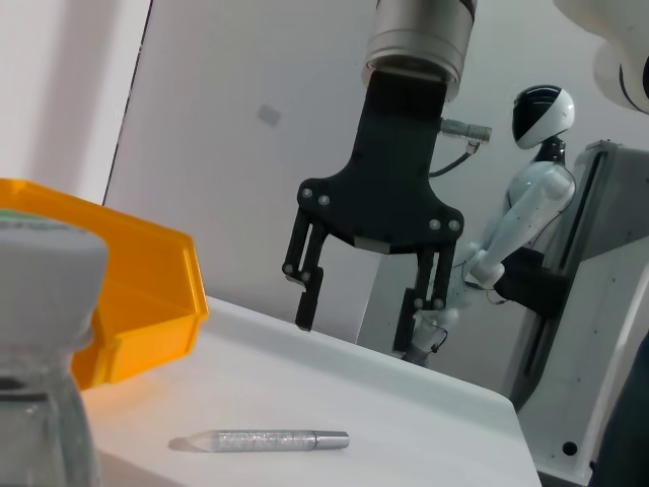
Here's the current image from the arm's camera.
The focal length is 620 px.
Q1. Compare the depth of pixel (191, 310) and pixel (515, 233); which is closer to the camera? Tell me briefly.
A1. Pixel (191, 310).

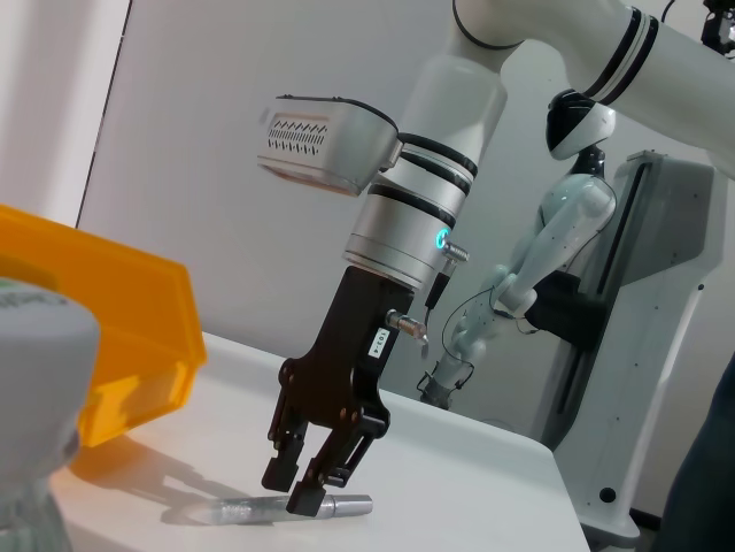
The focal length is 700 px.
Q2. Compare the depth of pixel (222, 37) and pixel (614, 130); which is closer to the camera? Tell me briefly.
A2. Pixel (222, 37).

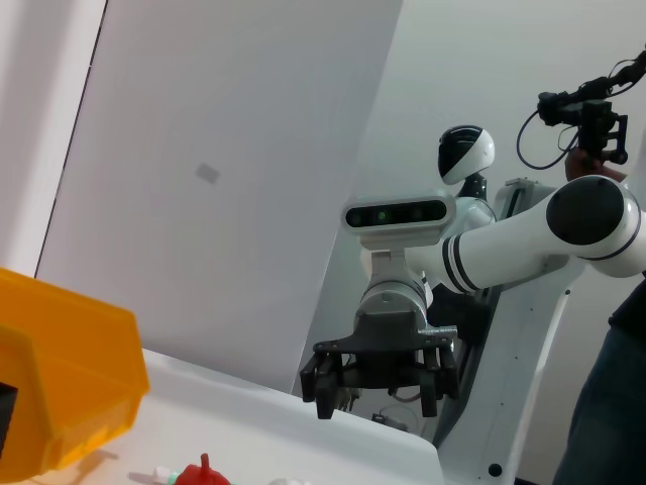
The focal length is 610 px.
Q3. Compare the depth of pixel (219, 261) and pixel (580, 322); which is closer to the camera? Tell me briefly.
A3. Pixel (219, 261).

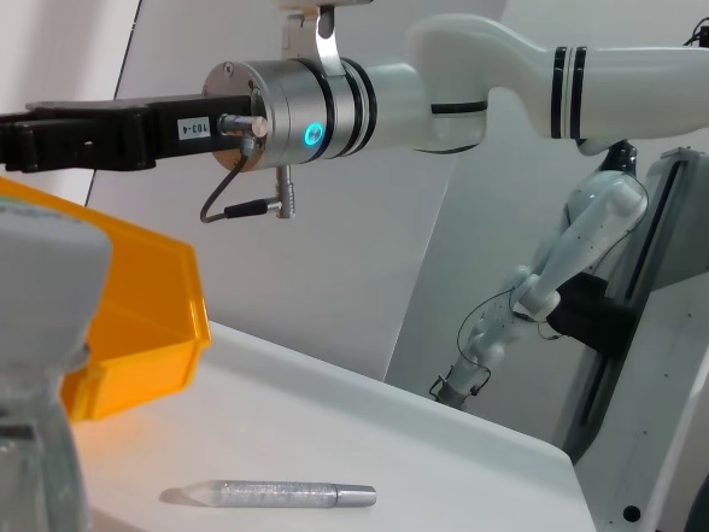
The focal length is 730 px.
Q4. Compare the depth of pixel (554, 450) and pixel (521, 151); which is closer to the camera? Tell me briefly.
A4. Pixel (554, 450).

